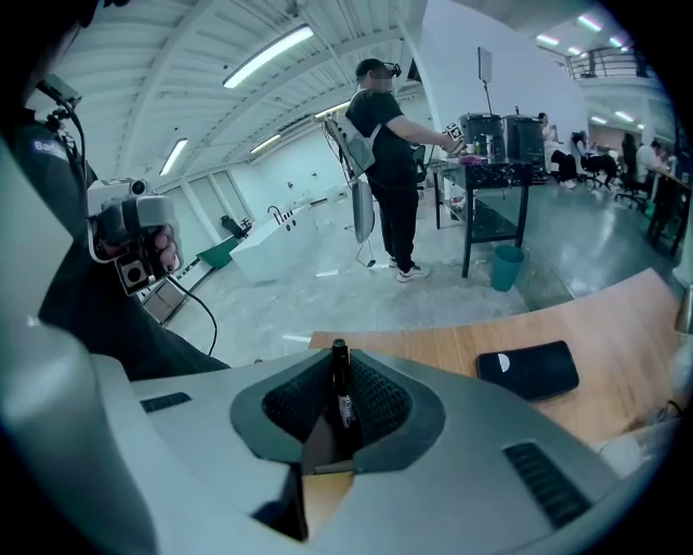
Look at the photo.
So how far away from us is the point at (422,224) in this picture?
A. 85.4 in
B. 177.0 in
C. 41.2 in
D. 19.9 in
A
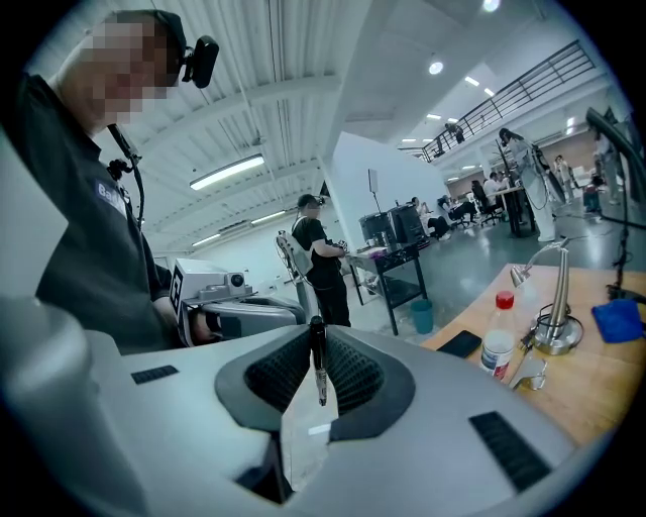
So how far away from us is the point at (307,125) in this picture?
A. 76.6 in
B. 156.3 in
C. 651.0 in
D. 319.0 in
A
